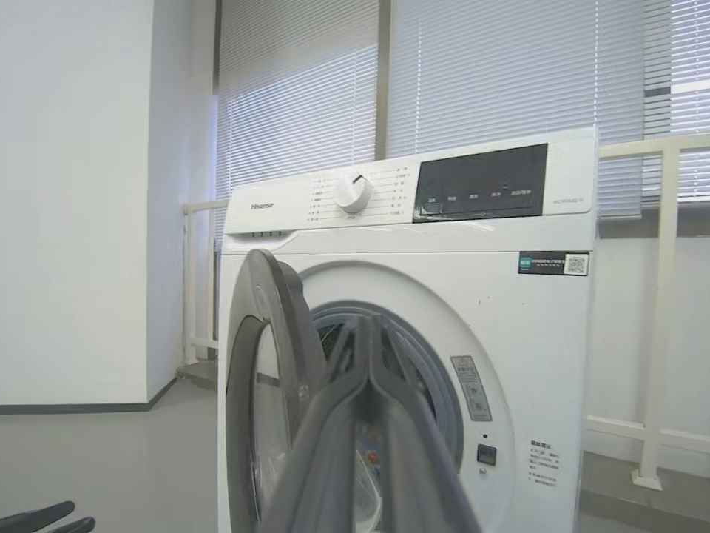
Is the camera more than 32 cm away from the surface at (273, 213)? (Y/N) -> Y
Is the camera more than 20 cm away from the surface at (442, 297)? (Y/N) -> Y
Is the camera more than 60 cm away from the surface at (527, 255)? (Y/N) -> N
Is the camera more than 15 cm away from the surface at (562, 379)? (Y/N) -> Y
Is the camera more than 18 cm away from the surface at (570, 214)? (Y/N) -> Y
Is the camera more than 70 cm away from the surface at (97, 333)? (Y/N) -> Y
